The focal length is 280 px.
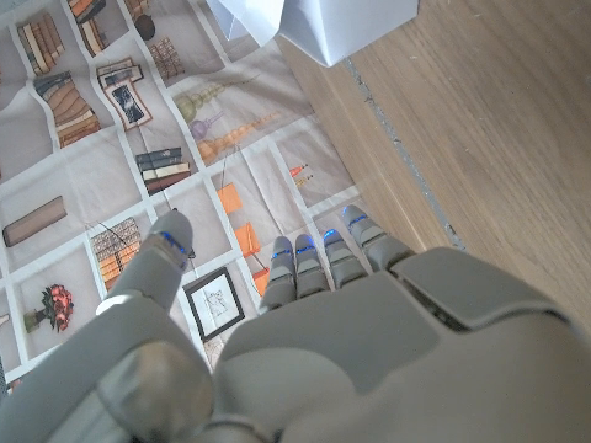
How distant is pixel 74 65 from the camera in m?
0.731

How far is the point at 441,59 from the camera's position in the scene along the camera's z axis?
7.92 inches

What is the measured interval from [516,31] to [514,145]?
0.063 metres

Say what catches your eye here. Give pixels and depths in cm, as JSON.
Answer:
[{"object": "carton", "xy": [328, 22], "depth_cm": 18.0}]

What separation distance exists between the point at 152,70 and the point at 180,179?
0.898 ft

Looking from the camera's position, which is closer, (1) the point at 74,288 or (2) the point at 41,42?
(1) the point at 74,288

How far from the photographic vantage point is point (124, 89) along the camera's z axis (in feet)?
2.207

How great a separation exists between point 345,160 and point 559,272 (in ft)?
1.339

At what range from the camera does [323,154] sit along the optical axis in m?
0.591

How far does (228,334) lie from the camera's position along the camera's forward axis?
1.773ft

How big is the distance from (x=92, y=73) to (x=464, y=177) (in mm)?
858

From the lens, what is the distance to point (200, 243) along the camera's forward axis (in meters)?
0.583

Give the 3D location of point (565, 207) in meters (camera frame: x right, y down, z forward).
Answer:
(0.164, -0.008, 0.163)

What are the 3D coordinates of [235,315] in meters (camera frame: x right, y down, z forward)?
(-0.117, 0.172, 0.546)

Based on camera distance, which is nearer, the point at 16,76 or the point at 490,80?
the point at 490,80

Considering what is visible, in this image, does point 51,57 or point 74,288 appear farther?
point 51,57

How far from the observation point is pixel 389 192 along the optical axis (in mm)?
422

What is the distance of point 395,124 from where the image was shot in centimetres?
30.7
